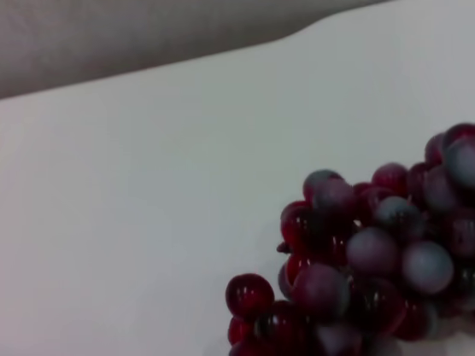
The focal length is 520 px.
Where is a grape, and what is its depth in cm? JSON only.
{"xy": [428, 266], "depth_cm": 19.1}
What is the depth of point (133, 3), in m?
0.47
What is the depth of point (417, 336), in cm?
19.8
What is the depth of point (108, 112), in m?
0.45
